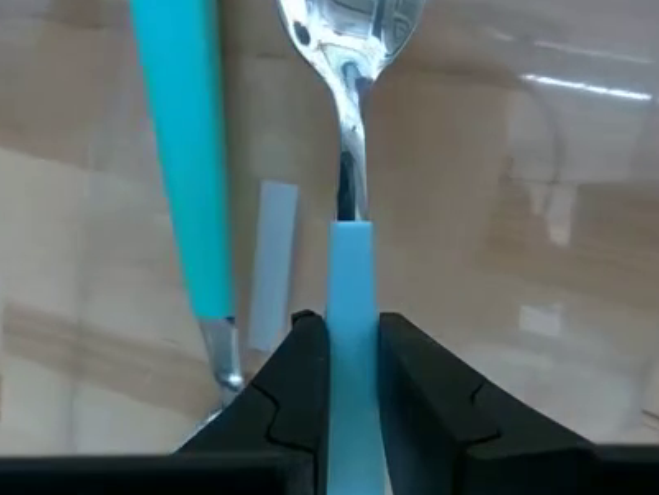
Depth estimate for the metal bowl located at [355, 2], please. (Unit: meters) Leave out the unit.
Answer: 0.104
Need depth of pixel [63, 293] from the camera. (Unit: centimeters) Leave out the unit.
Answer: 15.1
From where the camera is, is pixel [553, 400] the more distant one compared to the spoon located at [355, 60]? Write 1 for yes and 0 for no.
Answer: 1
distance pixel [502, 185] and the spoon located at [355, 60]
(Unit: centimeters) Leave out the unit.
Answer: 4.5
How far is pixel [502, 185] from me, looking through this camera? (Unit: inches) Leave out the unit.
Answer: 4.9
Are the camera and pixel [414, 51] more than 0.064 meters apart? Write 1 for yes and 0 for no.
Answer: 1
